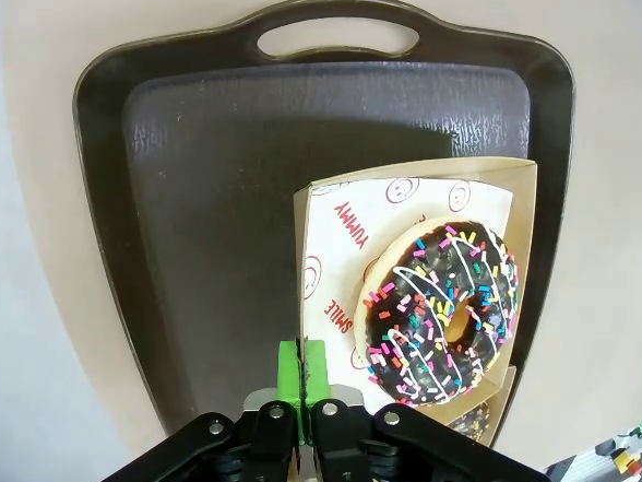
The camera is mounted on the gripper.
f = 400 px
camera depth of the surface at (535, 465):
403 millimetres
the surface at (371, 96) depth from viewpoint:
212 millimetres
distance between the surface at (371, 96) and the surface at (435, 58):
44 millimetres
